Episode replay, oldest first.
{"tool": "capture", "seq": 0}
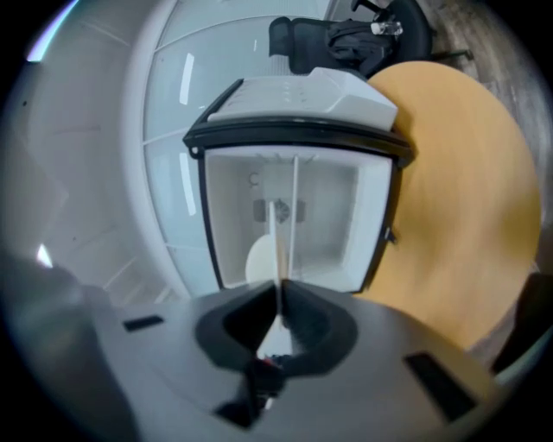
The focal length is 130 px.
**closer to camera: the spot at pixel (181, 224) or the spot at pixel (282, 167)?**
The spot at pixel (282, 167).

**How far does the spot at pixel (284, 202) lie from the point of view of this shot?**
~469 millimeters.

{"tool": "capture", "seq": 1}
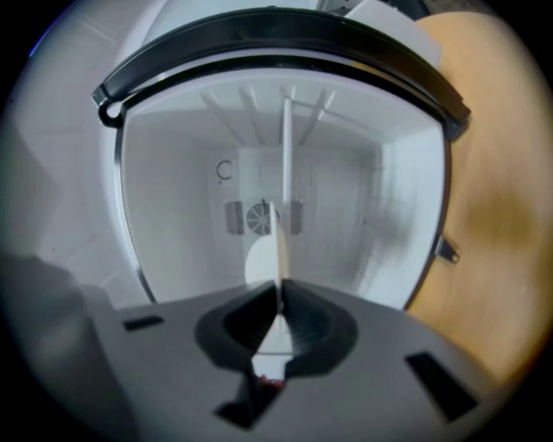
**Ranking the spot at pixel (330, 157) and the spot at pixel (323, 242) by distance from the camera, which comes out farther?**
The spot at pixel (323, 242).

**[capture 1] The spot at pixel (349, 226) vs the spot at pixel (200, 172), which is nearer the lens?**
The spot at pixel (200, 172).

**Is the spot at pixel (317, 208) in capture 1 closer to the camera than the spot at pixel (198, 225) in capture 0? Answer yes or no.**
Yes.

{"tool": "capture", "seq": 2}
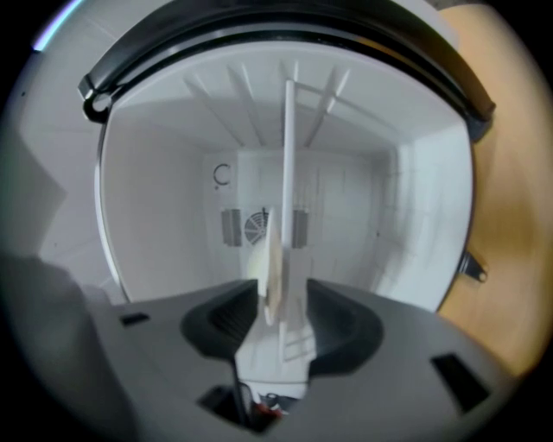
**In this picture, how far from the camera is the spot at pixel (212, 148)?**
~229 millimeters.

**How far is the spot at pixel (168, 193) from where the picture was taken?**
~166 millimeters.

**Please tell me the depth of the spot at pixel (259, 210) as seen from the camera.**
~275 millimeters.

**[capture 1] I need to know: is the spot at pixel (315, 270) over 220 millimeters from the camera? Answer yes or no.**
Yes.

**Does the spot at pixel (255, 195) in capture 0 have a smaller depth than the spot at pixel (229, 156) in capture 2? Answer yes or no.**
No.

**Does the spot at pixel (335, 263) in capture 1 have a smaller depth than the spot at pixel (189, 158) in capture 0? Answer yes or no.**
Yes.

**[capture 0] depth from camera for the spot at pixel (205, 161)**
~247 millimeters.

